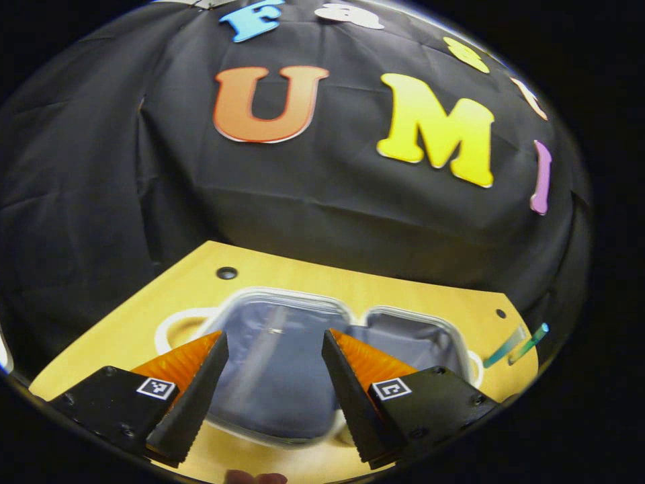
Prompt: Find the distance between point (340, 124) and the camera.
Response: Close to 44.2 cm.

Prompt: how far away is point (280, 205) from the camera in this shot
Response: Approximately 52.1 cm.

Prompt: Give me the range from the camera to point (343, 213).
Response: It's roughly 52.1 cm from the lens.

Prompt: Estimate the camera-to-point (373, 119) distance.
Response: 43.0 cm from the camera.

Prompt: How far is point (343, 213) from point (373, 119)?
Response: It comes to 27.8 cm.

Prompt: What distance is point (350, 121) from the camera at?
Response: I'd say 43.8 cm.

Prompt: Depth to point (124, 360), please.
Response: The depth is 15.4 cm.

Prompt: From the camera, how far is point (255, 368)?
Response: Maybe 20.9 cm.

